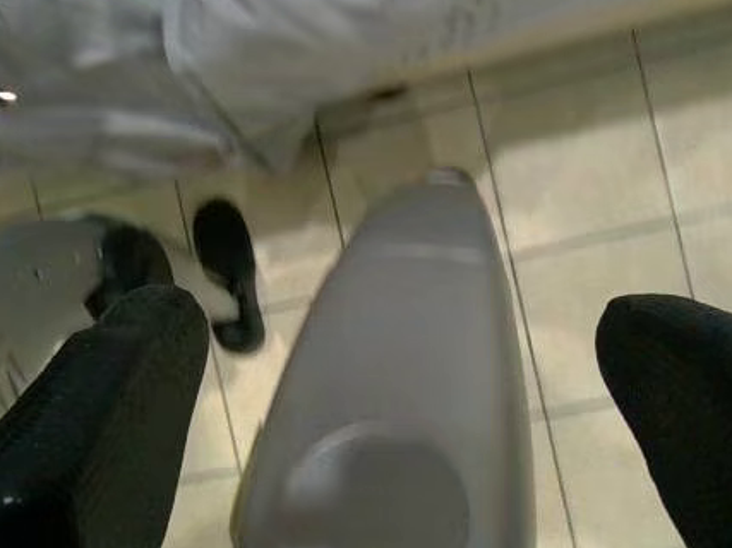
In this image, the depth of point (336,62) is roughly thirty-eight centimetres.
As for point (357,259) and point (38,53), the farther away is point (38,53).
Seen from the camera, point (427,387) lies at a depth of eighteen centimetres.
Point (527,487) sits eighteen centimetres from the camera.
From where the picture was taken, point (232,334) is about seventy-four centimetres away.
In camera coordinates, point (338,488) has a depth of sixteen centimetres.
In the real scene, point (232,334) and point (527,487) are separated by sixty centimetres, point to point.
